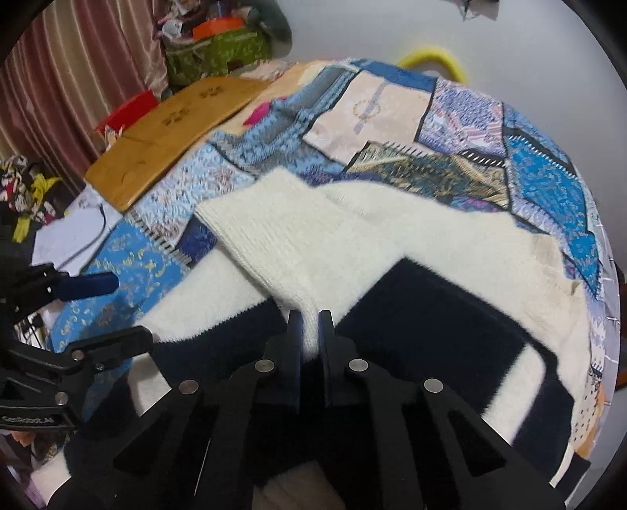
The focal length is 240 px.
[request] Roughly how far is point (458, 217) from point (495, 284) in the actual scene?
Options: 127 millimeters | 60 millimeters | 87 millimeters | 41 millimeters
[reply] 60 millimeters
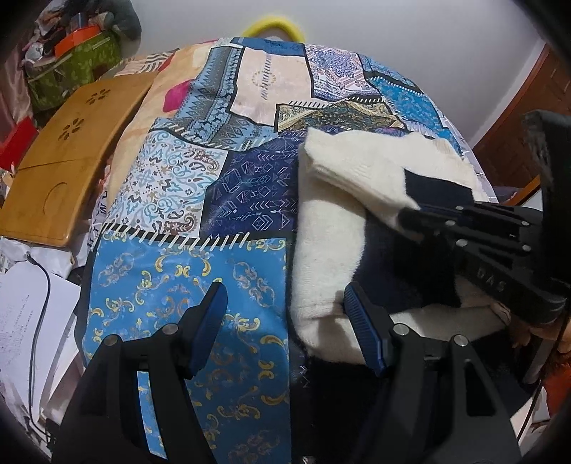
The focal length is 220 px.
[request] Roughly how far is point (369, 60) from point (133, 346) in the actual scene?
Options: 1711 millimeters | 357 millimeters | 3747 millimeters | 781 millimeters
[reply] 781 millimeters
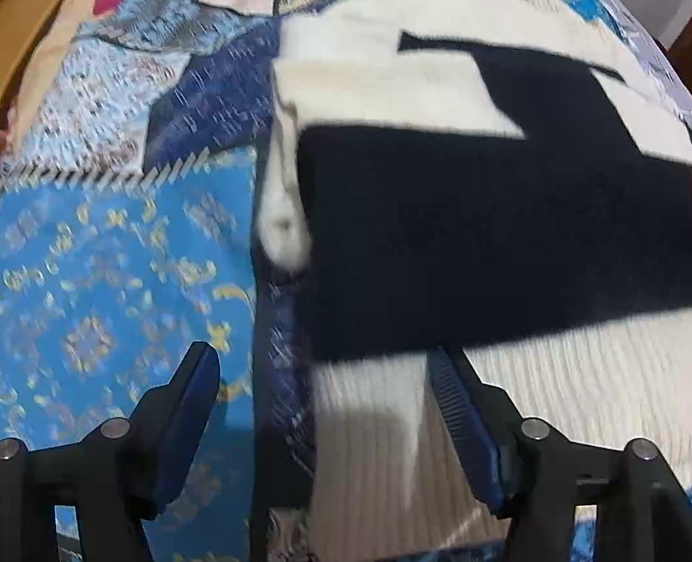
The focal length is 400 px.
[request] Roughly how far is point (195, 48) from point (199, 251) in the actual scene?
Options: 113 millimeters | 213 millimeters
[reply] 213 millimeters
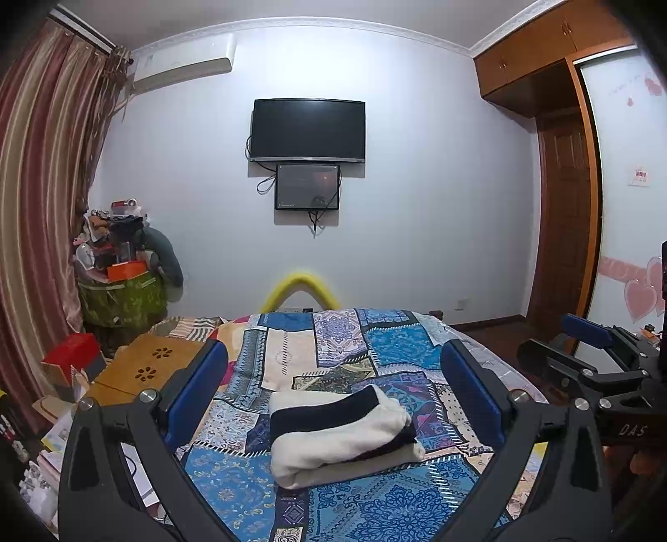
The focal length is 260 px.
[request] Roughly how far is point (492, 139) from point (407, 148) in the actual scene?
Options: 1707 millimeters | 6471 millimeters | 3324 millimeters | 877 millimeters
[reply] 877 millimeters
